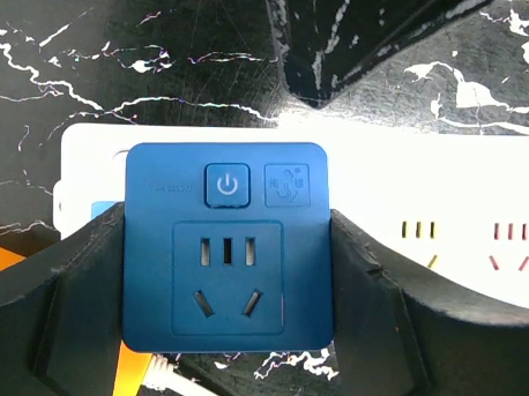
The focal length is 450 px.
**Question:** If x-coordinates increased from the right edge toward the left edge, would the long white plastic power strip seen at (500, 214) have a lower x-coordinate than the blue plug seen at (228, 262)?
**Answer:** yes

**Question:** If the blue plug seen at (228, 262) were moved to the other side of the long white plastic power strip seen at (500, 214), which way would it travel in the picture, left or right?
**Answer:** right

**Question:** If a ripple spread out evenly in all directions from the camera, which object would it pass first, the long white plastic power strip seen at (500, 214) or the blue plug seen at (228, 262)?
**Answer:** the blue plug

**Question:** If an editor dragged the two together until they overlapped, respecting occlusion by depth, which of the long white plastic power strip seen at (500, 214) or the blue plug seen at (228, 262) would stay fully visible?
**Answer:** the blue plug

